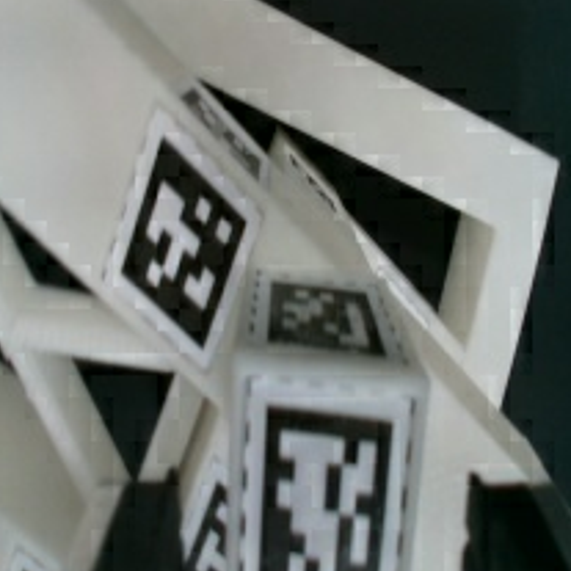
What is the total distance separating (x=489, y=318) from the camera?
17.3 centimetres

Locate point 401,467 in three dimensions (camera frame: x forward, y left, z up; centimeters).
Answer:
(7.0, -1.9, -1.7)

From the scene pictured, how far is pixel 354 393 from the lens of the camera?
68mm

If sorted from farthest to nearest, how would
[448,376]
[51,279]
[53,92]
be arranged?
[51,279] → [448,376] → [53,92]

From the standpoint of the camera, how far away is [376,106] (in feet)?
0.515

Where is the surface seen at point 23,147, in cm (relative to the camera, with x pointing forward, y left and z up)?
(9.3, 5.5, 1.6)

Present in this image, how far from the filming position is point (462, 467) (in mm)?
110

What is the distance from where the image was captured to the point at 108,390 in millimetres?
204

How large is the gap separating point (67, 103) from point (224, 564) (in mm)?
71

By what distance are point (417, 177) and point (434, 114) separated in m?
0.014

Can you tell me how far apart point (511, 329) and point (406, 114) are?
2.62 inches

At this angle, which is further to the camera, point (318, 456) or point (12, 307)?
point (12, 307)

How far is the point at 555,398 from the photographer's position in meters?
0.214

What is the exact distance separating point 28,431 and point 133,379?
7.5cm

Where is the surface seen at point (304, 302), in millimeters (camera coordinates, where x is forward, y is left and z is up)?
(85, -4, -2)

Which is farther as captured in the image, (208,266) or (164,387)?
(164,387)

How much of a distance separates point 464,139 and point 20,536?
15.7cm

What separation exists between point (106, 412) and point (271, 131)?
0.107 metres

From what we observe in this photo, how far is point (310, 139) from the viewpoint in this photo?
18.7cm

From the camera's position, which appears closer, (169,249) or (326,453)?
(326,453)

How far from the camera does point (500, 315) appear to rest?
0.173 meters

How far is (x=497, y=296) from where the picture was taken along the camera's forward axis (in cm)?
17.2

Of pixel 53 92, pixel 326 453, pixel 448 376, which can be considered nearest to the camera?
pixel 326 453
